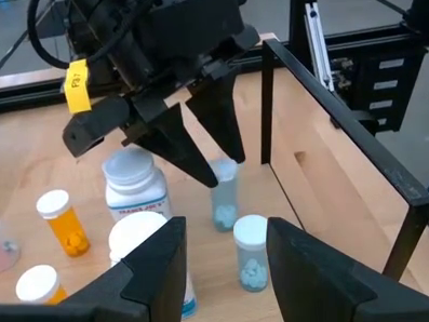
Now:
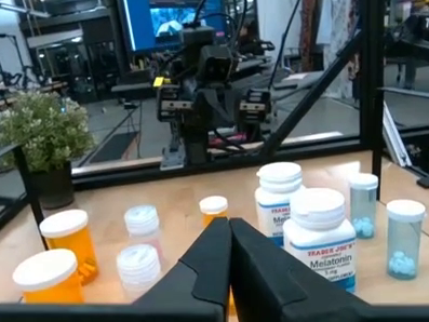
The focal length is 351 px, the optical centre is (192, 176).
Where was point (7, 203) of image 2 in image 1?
out of view
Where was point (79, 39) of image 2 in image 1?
out of view
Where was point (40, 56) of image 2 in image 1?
out of view
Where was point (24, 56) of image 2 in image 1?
out of view
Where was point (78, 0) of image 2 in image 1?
out of view
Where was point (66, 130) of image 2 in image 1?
out of view
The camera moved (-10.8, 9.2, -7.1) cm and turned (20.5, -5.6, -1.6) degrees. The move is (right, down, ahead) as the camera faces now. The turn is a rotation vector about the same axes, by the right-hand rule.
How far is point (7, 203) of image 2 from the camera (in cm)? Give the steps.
In image 1: out of view, so can't triangulate
Depth by eye ≈ 68.3 cm
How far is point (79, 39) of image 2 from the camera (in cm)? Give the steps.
In image 1: out of view, so can't triangulate
Depth by eye ≈ 450.7 cm
